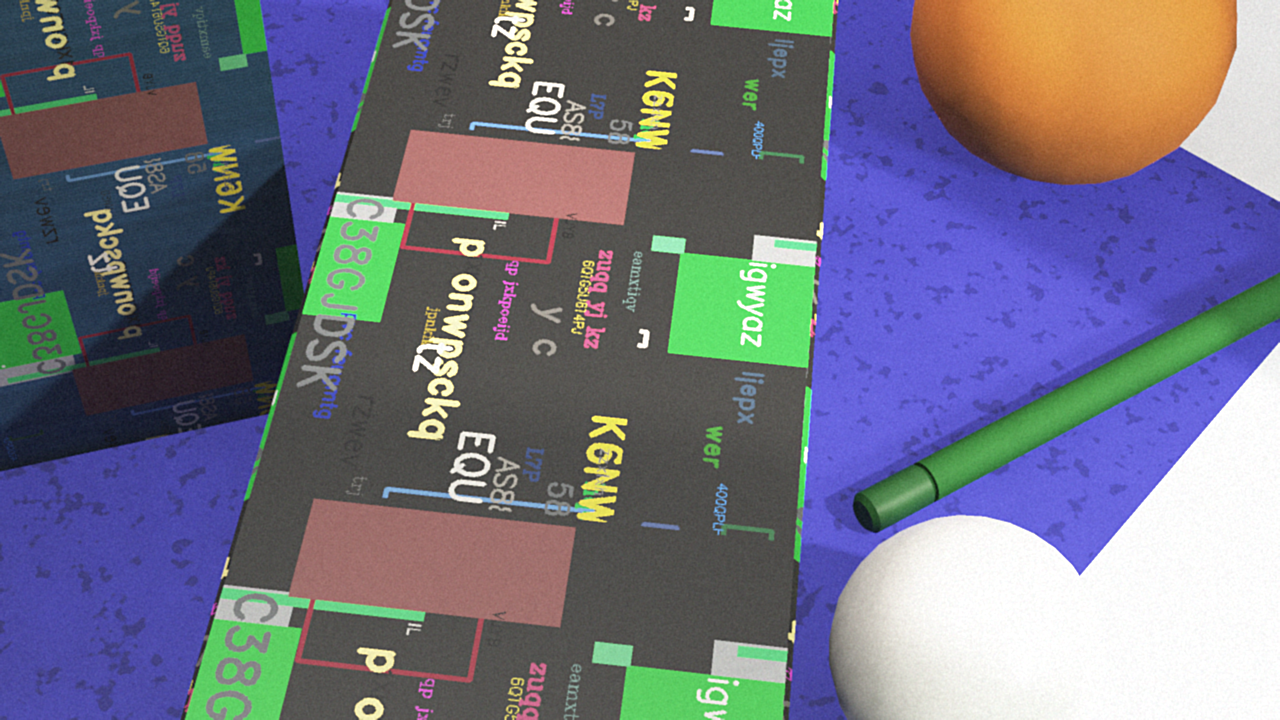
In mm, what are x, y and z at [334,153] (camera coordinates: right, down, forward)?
(-63, -42, 401)

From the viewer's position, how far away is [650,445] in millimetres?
262

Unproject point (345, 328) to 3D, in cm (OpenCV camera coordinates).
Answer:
(-4.1, -0.4, 27.3)

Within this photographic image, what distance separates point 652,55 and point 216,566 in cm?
11.6

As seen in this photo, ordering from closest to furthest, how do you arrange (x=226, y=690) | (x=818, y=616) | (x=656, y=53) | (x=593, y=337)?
(x=226, y=690), (x=593, y=337), (x=656, y=53), (x=818, y=616)

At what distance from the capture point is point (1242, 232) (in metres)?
0.396

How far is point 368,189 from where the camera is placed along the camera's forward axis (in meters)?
0.290

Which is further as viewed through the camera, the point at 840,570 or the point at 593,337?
the point at 840,570

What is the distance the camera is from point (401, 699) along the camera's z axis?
0.775ft

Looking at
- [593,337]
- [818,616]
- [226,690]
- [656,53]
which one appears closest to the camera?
[226,690]

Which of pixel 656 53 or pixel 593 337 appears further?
pixel 656 53

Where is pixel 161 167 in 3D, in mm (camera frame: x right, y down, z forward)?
(-75, -30, 304)

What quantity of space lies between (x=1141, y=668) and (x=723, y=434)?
0.109m

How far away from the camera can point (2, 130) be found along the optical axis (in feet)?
0.949

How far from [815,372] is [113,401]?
0.422 feet

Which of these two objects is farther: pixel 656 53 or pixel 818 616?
pixel 818 616

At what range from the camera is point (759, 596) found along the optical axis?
247 millimetres

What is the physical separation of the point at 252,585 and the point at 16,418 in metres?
0.111

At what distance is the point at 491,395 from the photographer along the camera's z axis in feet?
0.873

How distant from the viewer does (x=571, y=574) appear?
24.8cm

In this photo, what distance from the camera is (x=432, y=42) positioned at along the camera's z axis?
310mm

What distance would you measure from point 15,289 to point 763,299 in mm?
124

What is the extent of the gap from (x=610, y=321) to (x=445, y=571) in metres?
0.047
